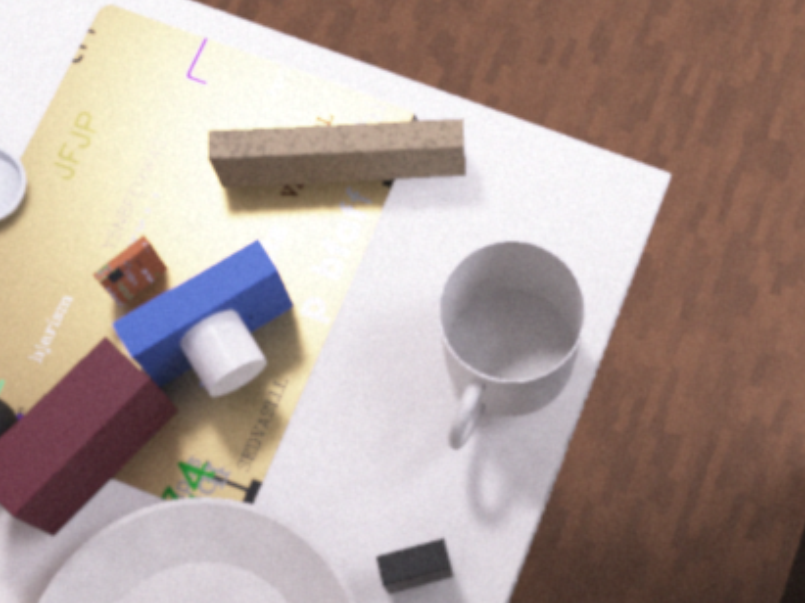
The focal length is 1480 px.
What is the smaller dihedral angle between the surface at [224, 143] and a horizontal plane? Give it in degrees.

0

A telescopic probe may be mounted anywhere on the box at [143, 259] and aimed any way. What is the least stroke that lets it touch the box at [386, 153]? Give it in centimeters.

6.8

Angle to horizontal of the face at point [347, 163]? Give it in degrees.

90

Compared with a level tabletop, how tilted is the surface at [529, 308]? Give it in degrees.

0

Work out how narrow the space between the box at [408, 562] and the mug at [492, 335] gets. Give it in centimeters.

5.7

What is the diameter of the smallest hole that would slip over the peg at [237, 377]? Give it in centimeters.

4.2

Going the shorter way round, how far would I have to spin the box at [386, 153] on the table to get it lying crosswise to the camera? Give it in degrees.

2

